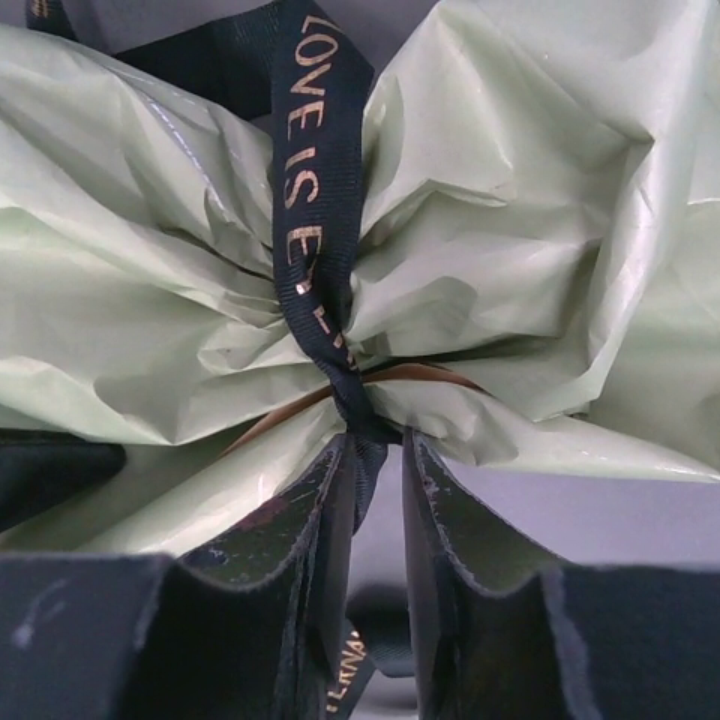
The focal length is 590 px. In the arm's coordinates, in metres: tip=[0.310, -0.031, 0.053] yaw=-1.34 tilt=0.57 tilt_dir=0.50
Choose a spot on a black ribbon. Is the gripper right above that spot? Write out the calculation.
Black ribbon: pixel (311, 224)
Spot straight below the gripper: (379, 442)
Offset right in the picture: about -0.010 m
Offset up in the picture: about 0.056 m
Picture right, in the arm's axes = (cos(yaw), sin(yaw)) = (cos(-1.34), sin(-1.34)) = (0.229, -0.973)
Picture up, in the arm's axes = (-sin(yaw), cos(yaw)) = (0.973, 0.229)
Move = offset right * picture right + offset up * picture up = -0.010 * (0.229, -0.973) + 0.056 * (0.973, 0.229) = (0.052, 0.023) m
Goal = tip + move = (0.310, -0.031) + (0.052, 0.023) = (0.362, -0.008) m
Length of the move = sqrt(0.052^2 + 0.023^2) = 0.057 m
Lined up (within 0.02 m)? 0.057 >= 0.02, so no
